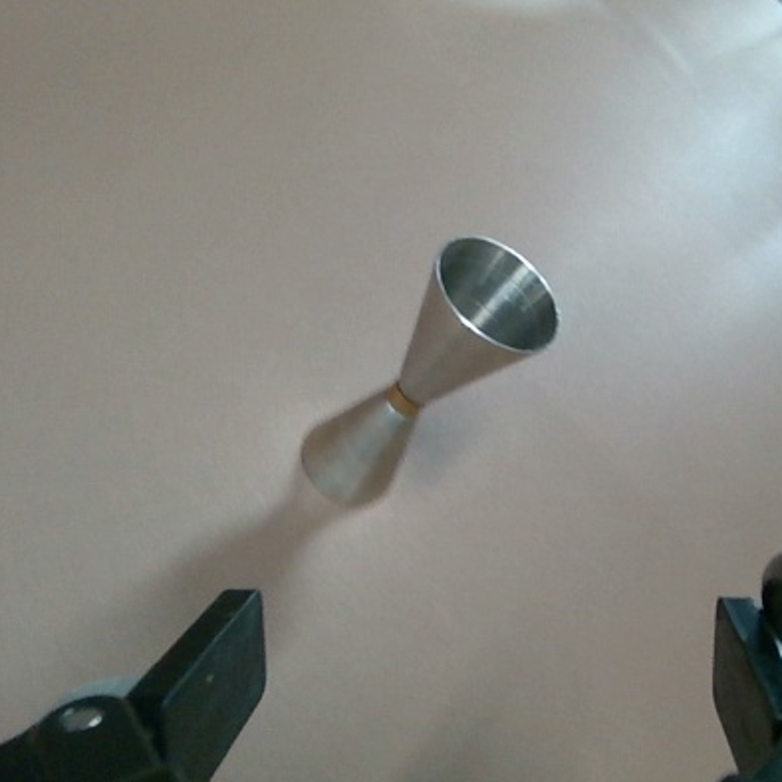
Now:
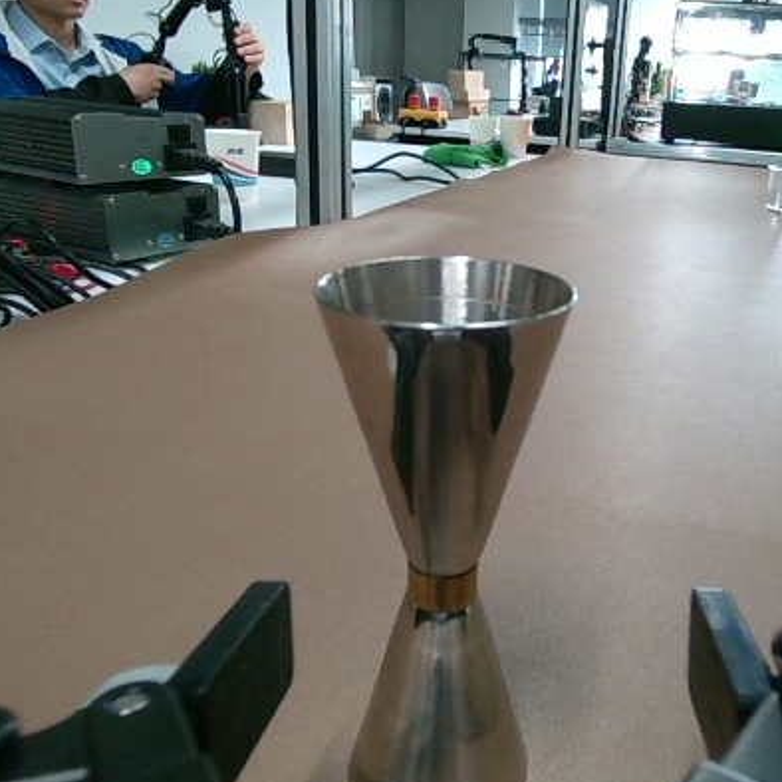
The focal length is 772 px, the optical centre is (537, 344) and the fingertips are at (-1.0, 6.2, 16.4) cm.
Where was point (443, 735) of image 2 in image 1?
[361, 459]
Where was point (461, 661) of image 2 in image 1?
[391, 436]
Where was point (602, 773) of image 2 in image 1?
[423, 517]
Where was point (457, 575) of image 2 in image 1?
[415, 404]
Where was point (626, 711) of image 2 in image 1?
[452, 493]
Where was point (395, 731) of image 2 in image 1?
[338, 442]
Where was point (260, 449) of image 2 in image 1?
[336, 175]
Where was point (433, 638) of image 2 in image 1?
[385, 419]
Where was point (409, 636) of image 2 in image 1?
[375, 410]
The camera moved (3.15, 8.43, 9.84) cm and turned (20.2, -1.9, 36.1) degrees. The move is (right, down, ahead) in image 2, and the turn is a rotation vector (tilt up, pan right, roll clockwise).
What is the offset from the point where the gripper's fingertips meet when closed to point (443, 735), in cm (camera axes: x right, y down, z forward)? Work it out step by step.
Same point in image 1: (361, 459)
Lens distortion: small
Without the rotation = (361, 459) rotated by (-20.2, 1.9, -36.1) degrees = (570, 837)
Parallax in x = 570 − 443 = 127 px
Pixels from centre = 570 − 537 = 33 px
Depth = (focal length × move right − pixels from centre × move ahead) / parallax = (772 × 3.15 − 33 × 9.84) / 127 = (2431.8 − 324.72) / 127 = 2107.08 / 127 = 16.6 cm
Right of the camera = (x − centre x) × depth / focal length = (443 − 537) × 16.6 / 772 = -2.0 cm
Down from the camera = (y − centre y) × depth / focal length = (735 − 344) × 16.6 / 772 = 8.4 cm
Offset = (right, down, depth) − fingertips = (-2.0, 8.4, 16.6) − (-1.0, 6.2, 16.4) = (-1.0, 2.2, 0.2) cm
Would the fingertips close on that exact spot? no
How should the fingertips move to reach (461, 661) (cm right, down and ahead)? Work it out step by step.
Same point in image 1: (391, 436)
Lens distortion: small
Without the rotation = (391, 436) rotated by (-20.2, 1.9, -36.1) degrees = (582, 790)
Parallax in y = 790 − 661 = 129 px
Pixels from centre = 790 − 344 = 446 px
Depth = (focal length × move down − pixels from centre × move ahead) / parallax = (772 × 8.43 − 446 × 9.84) / 129 = (6507.96 − 4388.64) / 129 = 2119.32 / 129 = 16.4 cm
Right of the camera = (x − centre x) × depth / focal length = (461 − 537) × 16.4 / 772 = -1.6 cm
Down from the camera = (y − centre y) × depth / focal length = (661 − 344) × 16.4 / 772 = 6.7 cm
Offset = (right, down, depth) − fingertips = (-1.6, 6.7, 16.4) − (-1.0, 6.2, 16.4) = (-0.6, 0.5, 0.0) cm
Would the fingertips close on that exact spot? yes
